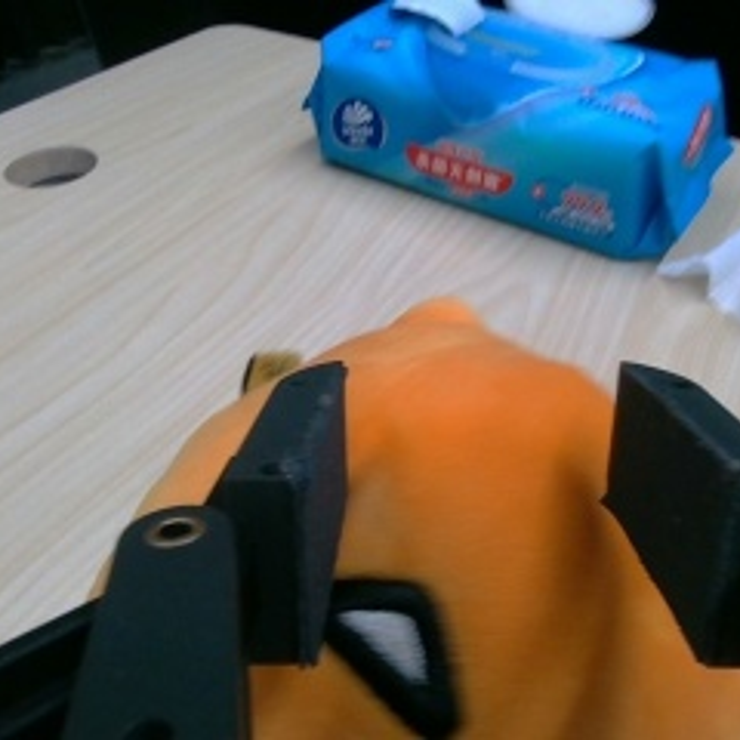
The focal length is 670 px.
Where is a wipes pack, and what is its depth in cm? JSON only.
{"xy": [550, 127], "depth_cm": 30.9}
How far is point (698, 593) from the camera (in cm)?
7.7
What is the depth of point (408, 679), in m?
0.095
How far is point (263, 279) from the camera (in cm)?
31.4
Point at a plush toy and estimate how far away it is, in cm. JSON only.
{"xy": [479, 423], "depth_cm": 12.7}
